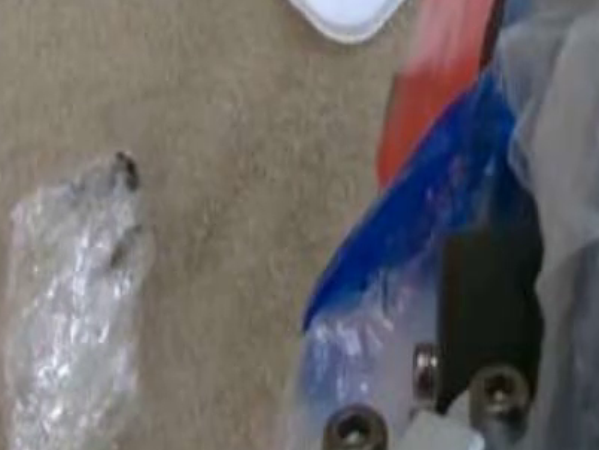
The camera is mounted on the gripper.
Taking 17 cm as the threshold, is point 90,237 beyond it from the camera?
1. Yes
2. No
1. Yes

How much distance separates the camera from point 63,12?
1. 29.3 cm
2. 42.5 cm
2. 42.5 cm

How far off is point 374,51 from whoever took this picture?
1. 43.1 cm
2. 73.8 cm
1. 43.1 cm

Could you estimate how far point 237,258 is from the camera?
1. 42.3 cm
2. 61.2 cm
1. 42.3 cm

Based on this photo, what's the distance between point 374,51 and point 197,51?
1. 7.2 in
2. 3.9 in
2. 3.9 in

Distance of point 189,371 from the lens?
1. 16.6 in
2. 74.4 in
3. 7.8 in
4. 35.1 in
1. 16.6 in

